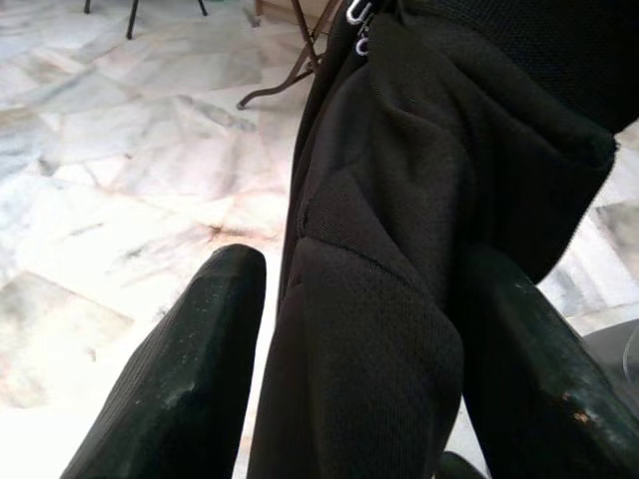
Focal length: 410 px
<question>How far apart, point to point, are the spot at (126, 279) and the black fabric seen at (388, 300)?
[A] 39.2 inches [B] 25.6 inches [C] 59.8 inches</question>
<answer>A</answer>
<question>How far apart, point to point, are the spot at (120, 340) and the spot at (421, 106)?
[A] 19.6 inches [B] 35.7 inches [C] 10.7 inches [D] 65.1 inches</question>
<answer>B</answer>
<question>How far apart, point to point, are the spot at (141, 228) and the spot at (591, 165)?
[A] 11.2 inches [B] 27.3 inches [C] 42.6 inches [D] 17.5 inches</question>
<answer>C</answer>
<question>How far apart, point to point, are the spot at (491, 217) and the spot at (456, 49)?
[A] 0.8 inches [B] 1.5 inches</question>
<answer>B</answer>
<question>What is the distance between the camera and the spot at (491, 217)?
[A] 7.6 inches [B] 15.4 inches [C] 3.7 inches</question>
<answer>C</answer>
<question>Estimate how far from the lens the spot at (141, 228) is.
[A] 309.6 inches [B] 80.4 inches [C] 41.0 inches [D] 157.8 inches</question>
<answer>C</answer>
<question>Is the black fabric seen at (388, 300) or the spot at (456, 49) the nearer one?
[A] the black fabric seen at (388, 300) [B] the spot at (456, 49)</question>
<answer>A</answer>
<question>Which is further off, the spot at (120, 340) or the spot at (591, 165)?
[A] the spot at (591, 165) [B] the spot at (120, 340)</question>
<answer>B</answer>
